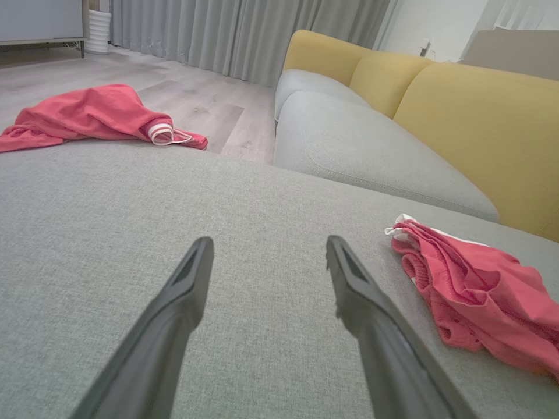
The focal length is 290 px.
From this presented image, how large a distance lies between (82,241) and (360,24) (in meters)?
3.919

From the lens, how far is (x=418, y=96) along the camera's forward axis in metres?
1.431

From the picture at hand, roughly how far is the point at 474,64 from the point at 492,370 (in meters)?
1.883

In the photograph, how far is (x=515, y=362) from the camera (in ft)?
0.743

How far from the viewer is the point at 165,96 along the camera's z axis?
6.630 feet

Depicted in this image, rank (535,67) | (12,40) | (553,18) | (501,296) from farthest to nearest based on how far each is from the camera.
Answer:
(12,40), (553,18), (535,67), (501,296)

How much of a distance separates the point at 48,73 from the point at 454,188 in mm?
2415

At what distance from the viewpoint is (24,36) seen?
1.732 m

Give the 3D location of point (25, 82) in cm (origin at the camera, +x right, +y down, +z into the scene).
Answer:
(-146.1, -73.5, 155.7)

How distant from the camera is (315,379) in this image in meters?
0.188

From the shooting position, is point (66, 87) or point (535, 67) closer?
point (535, 67)

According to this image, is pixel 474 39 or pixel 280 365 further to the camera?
pixel 474 39

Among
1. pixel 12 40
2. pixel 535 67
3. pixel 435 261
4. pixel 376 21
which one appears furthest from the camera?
pixel 376 21

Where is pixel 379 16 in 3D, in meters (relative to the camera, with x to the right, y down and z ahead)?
(1.134, -2.183, 3.286)

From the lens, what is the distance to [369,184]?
0.673m

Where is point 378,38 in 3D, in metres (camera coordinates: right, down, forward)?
(1.113, -1.937, 3.289)

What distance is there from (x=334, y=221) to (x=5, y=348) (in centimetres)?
31.2

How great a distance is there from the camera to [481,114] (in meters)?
0.975

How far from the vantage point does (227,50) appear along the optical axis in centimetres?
339.6

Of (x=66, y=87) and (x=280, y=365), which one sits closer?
(x=280, y=365)

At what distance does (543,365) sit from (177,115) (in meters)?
1.873

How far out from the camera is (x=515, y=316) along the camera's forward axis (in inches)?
8.40

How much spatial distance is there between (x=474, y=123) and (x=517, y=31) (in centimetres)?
78.2
